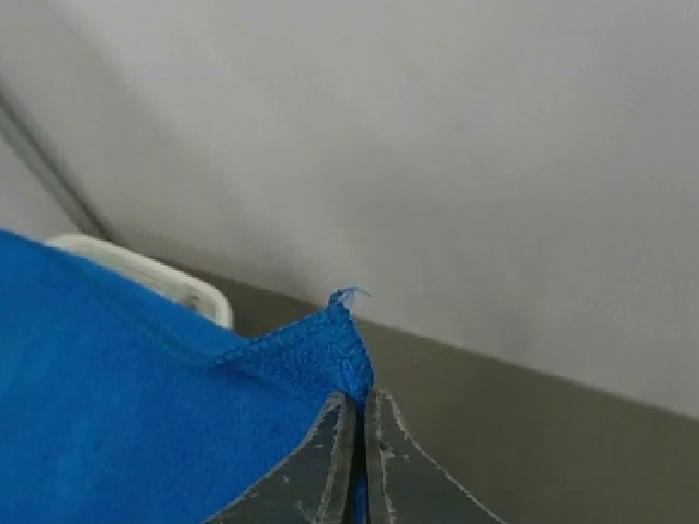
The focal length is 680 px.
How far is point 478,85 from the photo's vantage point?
42.0cm

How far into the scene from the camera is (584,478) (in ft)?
1.748

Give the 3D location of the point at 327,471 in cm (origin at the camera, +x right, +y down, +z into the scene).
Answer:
(-0.3, 3.0, 9.6)

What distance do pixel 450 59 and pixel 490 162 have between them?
79 mm

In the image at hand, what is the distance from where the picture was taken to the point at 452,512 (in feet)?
0.266

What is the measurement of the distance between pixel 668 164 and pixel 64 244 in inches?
27.56

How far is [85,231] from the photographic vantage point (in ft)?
2.940

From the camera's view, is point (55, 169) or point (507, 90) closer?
point (507, 90)

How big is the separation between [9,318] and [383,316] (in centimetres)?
44.6

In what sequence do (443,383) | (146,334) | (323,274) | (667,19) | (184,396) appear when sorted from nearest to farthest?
(184,396), (146,334), (667,19), (443,383), (323,274)

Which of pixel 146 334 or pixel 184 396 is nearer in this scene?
pixel 184 396

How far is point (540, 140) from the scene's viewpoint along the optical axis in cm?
42.3

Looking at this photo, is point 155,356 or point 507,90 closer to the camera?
point 155,356

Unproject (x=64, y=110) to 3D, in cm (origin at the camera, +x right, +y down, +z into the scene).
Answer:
(-30.0, -15.8, 73.4)

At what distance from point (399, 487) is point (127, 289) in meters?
0.182

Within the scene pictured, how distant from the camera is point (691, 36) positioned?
0.327 metres

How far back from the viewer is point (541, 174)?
443 mm

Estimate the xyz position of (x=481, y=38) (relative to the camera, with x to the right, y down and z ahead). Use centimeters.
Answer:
(7.6, -12.8, 39.4)

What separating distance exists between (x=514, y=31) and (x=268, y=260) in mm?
421

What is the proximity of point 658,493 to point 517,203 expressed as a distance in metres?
0.258

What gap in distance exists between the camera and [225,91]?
1.841ft

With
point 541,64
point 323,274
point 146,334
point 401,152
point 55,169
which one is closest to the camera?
point 146,334

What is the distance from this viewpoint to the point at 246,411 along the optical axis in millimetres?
183
